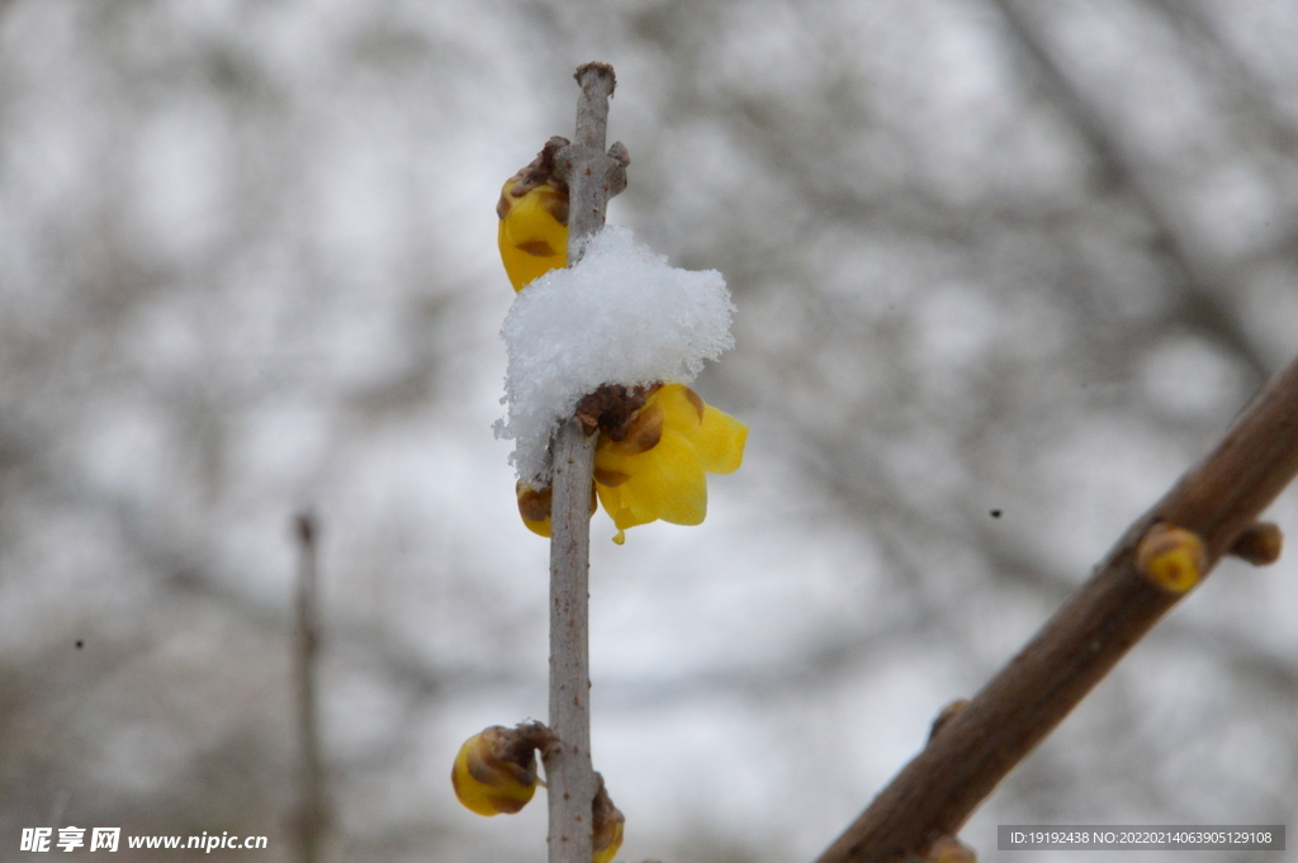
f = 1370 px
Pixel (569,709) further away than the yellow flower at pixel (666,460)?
No.

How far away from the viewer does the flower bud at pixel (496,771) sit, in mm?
It's 139 millimeters away.

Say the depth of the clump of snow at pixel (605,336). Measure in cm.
Looks like 15.4 centimeters.

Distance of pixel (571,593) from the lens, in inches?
5.4 inches from the camera.

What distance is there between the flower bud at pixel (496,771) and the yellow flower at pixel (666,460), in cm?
~4.1 centimeters

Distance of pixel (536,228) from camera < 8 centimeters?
No.

